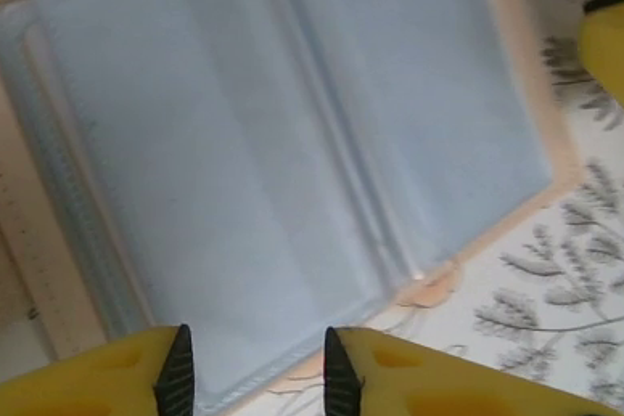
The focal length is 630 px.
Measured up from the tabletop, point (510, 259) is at 0mm.
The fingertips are 50mm off the tabletop.
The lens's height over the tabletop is 137mm.
